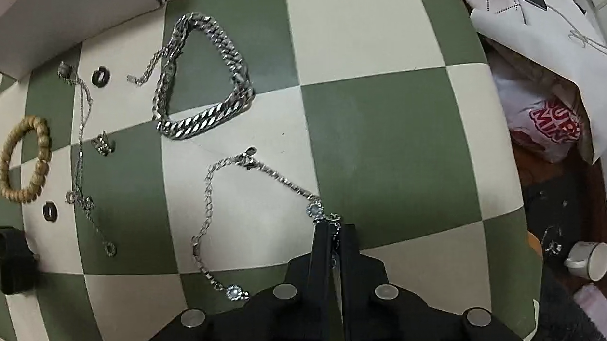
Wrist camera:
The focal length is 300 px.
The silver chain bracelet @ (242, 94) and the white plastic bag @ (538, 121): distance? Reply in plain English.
Roughly 50.8 centimetres.
